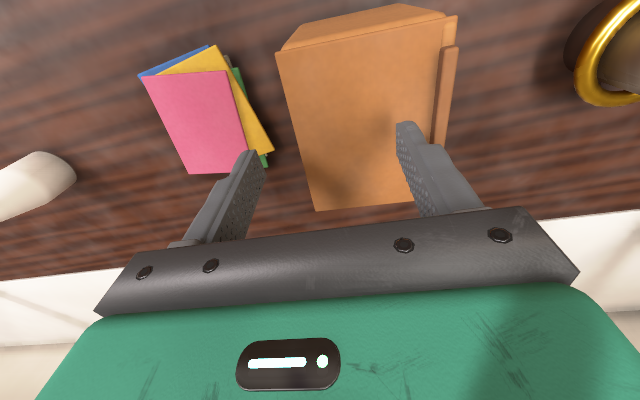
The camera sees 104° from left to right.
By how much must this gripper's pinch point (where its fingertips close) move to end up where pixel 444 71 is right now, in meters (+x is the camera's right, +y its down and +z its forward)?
(0.066, -0.042, -0.011)

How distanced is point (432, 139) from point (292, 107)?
0.096 meters

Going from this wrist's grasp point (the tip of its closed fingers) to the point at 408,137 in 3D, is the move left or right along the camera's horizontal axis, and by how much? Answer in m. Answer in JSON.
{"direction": "right", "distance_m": 0.040}

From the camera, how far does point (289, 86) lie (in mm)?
154

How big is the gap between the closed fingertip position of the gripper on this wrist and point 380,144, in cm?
4.9

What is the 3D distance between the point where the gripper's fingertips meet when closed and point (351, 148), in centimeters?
3.7

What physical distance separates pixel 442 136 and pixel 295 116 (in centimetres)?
9.7

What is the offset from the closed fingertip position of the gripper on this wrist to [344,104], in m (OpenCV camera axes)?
(0.012, -0.032, 0.010)

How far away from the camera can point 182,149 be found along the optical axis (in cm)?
30.5

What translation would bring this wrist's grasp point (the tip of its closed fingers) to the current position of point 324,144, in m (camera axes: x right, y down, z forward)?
(0.000, -0.010, 0.029)

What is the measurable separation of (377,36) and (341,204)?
0.123 m

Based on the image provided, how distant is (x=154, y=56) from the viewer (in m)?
0.258

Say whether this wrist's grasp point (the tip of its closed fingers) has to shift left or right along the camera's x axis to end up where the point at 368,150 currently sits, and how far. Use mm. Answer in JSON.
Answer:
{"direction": "right", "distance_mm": 32}

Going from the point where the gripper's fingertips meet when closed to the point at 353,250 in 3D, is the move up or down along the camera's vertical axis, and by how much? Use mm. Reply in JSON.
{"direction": "down", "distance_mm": 42}

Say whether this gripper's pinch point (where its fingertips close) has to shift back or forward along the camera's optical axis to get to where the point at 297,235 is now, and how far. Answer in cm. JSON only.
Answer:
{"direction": "back", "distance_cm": 8.1}

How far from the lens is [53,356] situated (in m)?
0.762

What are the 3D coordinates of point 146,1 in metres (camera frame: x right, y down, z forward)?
(-0.159, -0.182, 0.229)

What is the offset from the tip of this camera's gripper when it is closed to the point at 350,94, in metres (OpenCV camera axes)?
(0.016, -0.037, 0.006)

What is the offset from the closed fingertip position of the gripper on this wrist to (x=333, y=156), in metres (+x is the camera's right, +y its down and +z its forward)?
(0.006, -0.003, 0.035)

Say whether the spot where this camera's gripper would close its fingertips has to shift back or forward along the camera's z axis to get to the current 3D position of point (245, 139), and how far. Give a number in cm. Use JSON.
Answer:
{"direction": "forward", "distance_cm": 14.4}
